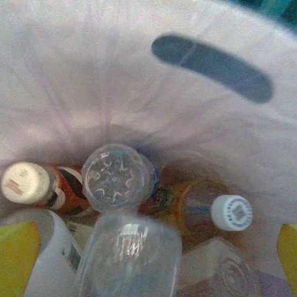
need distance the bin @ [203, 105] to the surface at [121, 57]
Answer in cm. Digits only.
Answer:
7.5
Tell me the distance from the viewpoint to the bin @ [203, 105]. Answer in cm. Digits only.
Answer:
19.5
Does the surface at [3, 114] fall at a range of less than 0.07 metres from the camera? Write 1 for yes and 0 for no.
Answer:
0
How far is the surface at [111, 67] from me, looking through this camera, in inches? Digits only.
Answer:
7.1
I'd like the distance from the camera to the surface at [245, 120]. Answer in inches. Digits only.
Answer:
6.9
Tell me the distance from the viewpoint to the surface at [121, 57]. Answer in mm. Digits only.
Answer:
173
